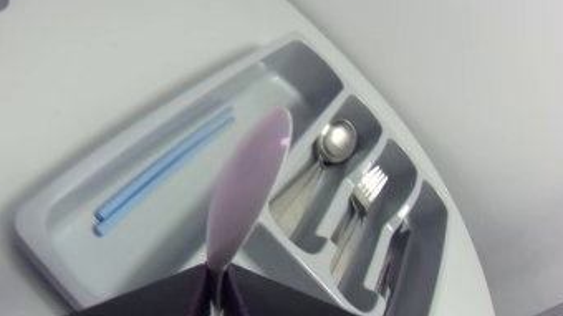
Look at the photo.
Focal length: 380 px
camera-to-point (363, 19) distance (inches) = 24
point (487, 192) z distance from camera (inches) = 26
point (148, 154) distance from viewpoint (inches) = 10
point (487, 192) to point (10, 240) straight line (inches) = 29
point (93, 215) distance from lens (inches) = 8
